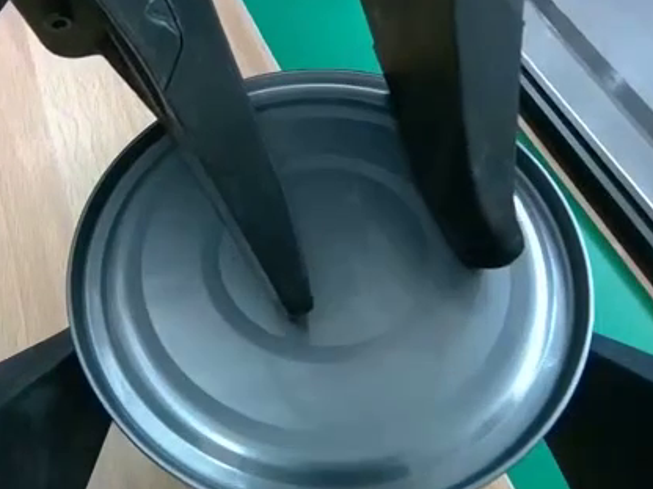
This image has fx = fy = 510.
What is the distance that the fingertips are from the lid located at (338, 419)? approximately 3.3 cm
